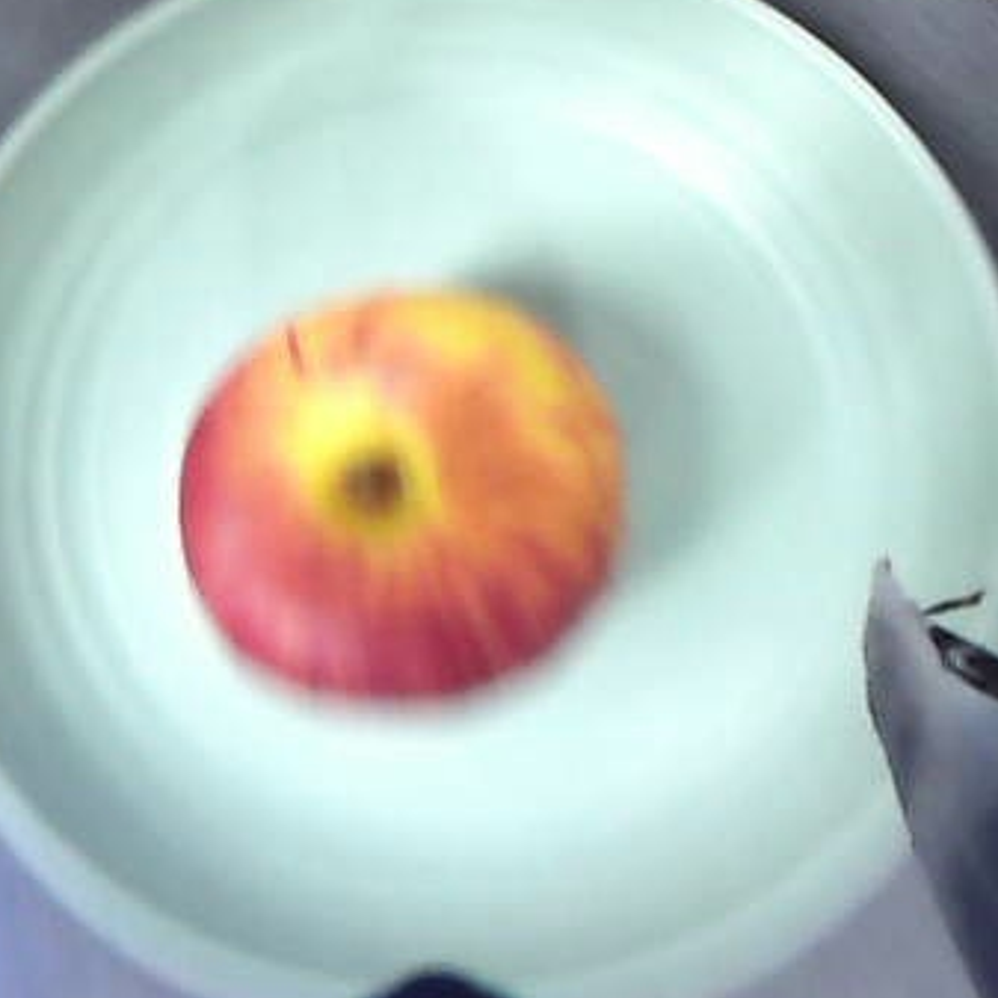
lateral offset of the pale green dish at (x=543, y=114) from the gripper fingers in m?
=> Right: 0.024 m.
Does the extended centerline of the gripper come within 0.02 m of the apple at (x=404, y=472)?
=> Yes.
How far must the end effector move forward until its tips are level with the apple at (x=404, y=472) in m?
=> 0.057 m.
how far is the pale green dish at (x=543, y=114) in front of gripper along the direction its pointing
(Unit: m)
=> 0.134 m.
